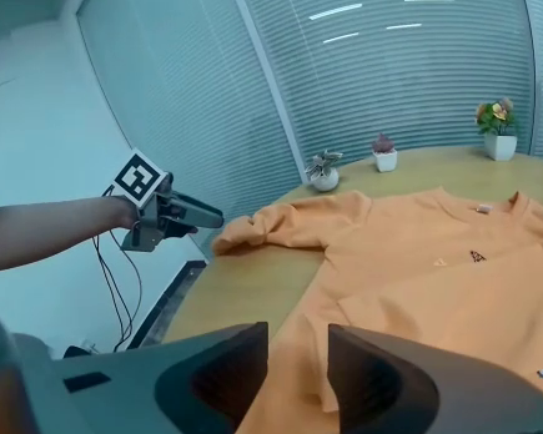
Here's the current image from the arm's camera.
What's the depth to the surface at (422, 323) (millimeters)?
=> Approx. 107 mm.
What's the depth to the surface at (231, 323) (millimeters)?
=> Approx. 223 mm.
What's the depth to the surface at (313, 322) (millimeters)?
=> Approx. 153 mm.
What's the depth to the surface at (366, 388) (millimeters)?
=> Approx. 56 mm.
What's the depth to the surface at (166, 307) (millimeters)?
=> Approx. 1420 mm.
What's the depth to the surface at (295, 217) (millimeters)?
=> Approx. 355 mm.
